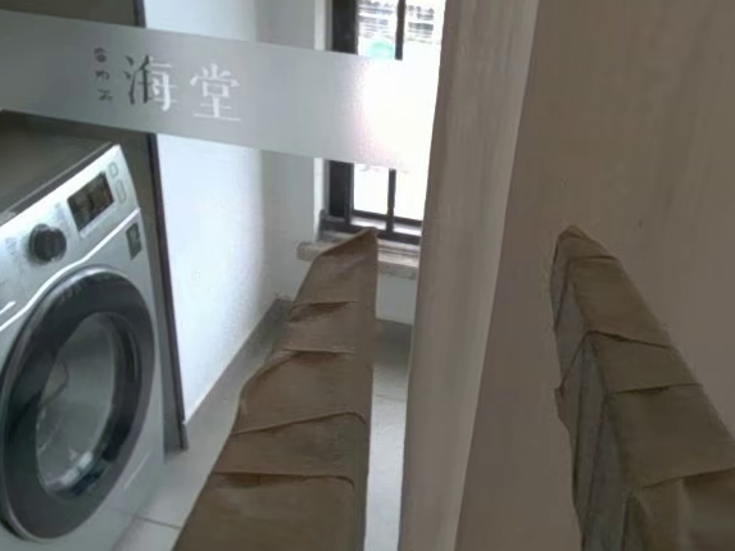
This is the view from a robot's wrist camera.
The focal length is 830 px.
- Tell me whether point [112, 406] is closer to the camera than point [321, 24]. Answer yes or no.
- Yes.
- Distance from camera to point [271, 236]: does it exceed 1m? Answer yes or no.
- Yes.
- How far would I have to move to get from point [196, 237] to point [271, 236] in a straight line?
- Around 0.4m.
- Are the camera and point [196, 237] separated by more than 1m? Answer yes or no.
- Yes.
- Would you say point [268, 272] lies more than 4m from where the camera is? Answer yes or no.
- No.
